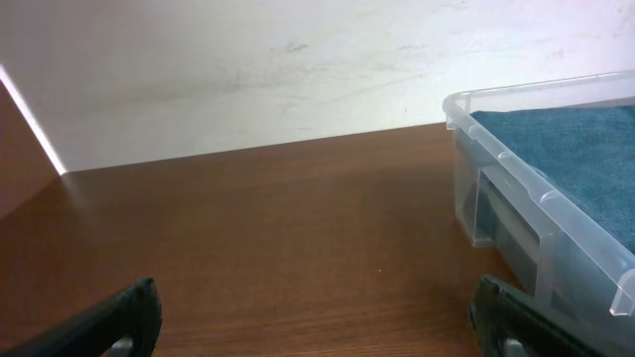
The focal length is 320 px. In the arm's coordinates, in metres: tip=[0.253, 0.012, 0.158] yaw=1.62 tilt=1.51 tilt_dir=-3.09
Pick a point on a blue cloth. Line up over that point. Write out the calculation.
Blue cloth: pixel (573, 142)
Where the gripper would land: below the picture
Offset right in the picture ≈ 0.224 m
Offset up in the picture ≈ 0.200 m
Picture right, in the arm's axes = (cos(yaw), sin(yaw)) = (cos(1.62), sin(1.62)) = (-0.049, 0.999)
Picture up, in the arm's axes = (-sin(yaw), cos(yaw)) = (-0.999, -0.049)
Move = offset right × picture right + offset up × picture up = 0.224 × (-0.049, 0.999) + 0.200 × (-0.999, -0.049) = (-0.211, 0.214) m
New position = tip + move = (0.253, 0.012) + (-0.211, 0.214) = (0.042, 0.226) m
Length of the move = √((-0.211)² + 0.214²) = 0.301 m
Lined up to begin with (within 0.02 m)? 0.301 ≥ 0.02, so no
